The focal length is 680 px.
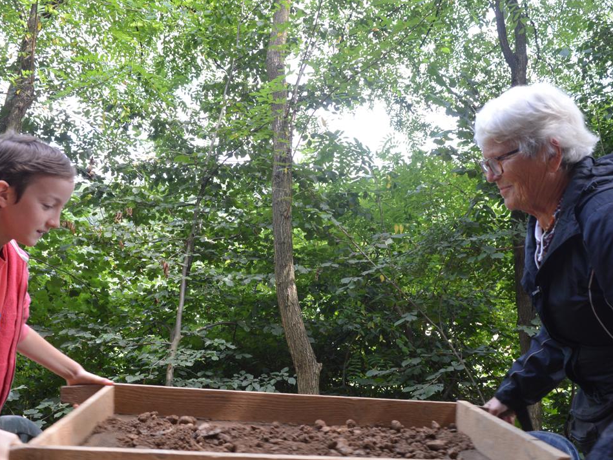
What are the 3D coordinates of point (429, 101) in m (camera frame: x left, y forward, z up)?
(-0.84, 4.69, 0.88)

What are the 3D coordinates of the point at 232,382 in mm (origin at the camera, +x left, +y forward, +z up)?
(486, 4399, -999)

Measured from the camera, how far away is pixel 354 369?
4.87 meters

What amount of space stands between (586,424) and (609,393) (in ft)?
0.50

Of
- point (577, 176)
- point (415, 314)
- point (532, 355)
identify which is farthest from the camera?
point (415, 314)

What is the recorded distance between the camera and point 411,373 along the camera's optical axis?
4525 mm

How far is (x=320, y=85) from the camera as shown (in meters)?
4.24

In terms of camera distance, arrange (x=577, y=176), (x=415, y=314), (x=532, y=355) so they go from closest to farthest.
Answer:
(x=577, y=176) < (x=532, y=355) < (x=415, y=314)

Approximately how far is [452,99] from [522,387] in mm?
2803

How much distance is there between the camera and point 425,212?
188 inches

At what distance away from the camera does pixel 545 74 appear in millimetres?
5755

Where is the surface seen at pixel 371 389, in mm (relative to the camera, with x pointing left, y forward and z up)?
(-464, 4881, -1149)

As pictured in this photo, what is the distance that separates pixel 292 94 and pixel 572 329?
9.28ft

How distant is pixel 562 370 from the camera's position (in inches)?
82.2

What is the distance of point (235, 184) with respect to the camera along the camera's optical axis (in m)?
4.80

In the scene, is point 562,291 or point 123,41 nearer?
point 562,291

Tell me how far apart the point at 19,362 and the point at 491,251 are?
3.47 metres

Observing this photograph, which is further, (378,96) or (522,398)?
(378,96)

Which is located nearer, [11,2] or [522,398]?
[522,398]

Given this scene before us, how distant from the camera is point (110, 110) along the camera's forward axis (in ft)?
16.5

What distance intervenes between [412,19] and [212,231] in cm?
196

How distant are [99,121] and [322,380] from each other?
2.60 meters

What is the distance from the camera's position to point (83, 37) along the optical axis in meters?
5.26
